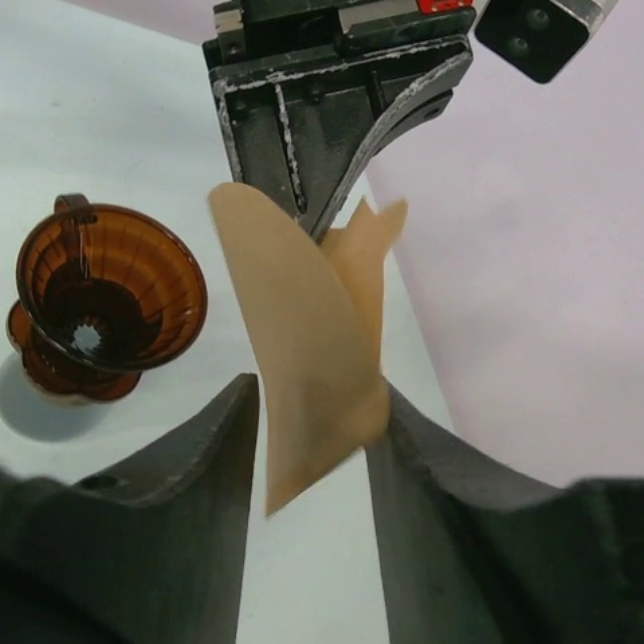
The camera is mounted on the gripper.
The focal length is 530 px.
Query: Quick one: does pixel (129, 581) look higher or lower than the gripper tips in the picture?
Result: lower
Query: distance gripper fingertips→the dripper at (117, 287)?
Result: about 24.0 cm
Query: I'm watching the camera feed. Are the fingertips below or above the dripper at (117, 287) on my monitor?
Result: below
